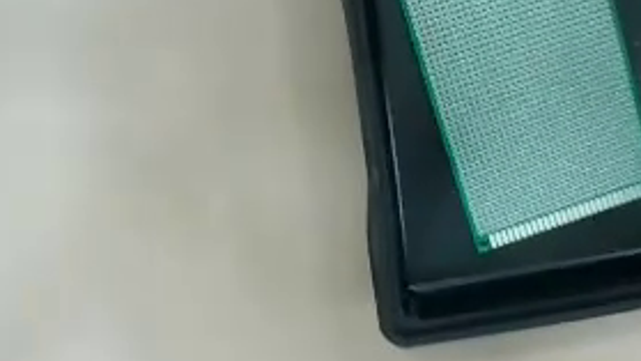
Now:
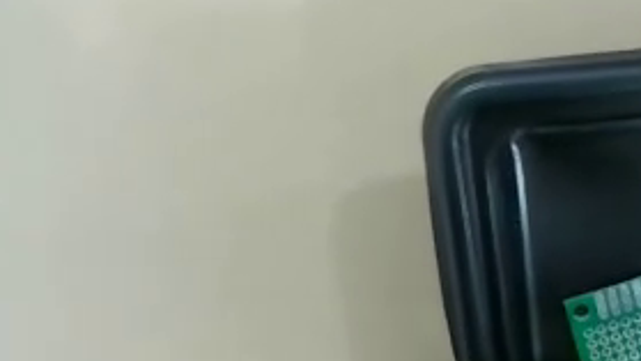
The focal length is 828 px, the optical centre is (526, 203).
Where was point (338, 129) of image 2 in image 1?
out of view
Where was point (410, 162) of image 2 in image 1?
out of view
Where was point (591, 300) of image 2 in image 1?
out of view
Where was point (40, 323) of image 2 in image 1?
out of view
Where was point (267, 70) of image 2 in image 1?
out of view
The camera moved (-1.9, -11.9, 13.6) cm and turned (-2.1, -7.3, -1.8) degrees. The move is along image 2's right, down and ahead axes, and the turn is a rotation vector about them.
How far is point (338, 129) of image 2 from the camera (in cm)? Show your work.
In image 1: out of view, so can't triangulate
Depth by eye ≈ 14.7 cm
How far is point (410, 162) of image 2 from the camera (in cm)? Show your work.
In image 1: out of view, so can't triangulate
Depth by eye ≈ 15.0 cm
